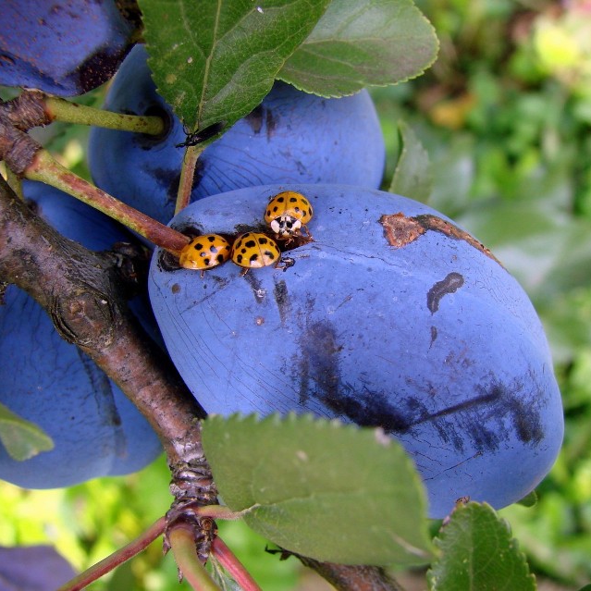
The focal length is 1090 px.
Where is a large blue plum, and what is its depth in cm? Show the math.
Pixel: (371, 338)
Edges: (157, 252), (562, 418)
Size in pixels = √((562 − 157)² + (418 − 252)²) = 438 px
True size ≈ 5.5 cm
Distance = focal length × true size ÷ size in pixels = 1090 × 5.5 ÷ 438 = 13.7 cm
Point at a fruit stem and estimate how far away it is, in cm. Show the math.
Pixel: (104, 203)
Edges: (31, 162), (185, 245)
Size in pixels = √((185 − 31)² + (245 − 162)²) = 175 px
True size ≈ 2.2 cm
Distance = focal length × true size ÷ size in pixels = 1090 × 2.2 ÷ 175 = 13.7 cm
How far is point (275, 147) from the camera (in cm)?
15.6
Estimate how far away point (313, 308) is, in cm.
13.3
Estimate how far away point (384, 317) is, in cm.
13.3
